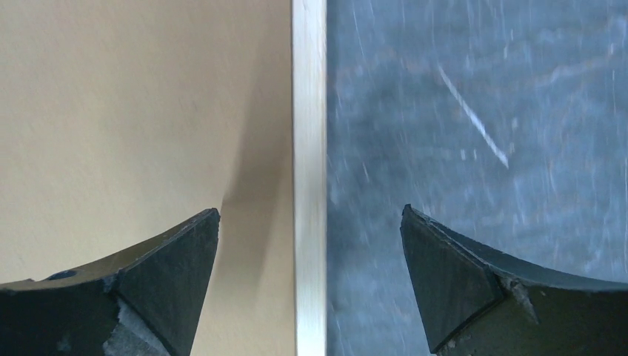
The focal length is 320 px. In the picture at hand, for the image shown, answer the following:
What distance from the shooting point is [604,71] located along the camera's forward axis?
18.3 cm

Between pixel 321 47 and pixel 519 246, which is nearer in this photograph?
pixel 321 47

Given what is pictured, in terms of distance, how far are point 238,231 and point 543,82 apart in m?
0.191

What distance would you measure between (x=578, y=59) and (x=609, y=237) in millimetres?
109

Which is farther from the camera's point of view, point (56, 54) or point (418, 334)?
point (418, 334)

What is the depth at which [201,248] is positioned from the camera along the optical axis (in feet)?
0.410

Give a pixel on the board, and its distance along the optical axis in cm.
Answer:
[134,111], 16.1 cm

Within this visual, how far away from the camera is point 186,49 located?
6.31 inches

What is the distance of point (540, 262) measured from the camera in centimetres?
19.3

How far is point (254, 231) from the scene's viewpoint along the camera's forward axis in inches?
6.73

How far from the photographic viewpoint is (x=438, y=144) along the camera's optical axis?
179mm

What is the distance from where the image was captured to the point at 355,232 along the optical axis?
18.0cm

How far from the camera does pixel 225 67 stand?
6.40 inches

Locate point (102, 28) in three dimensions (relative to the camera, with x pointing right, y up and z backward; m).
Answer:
(-0.103, 0.074, -0.156)

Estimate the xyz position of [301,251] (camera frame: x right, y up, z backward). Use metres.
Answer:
(-0.006, -0.039, -0.172)

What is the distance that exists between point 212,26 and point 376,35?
85 millimetres

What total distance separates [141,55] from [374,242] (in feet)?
0.515
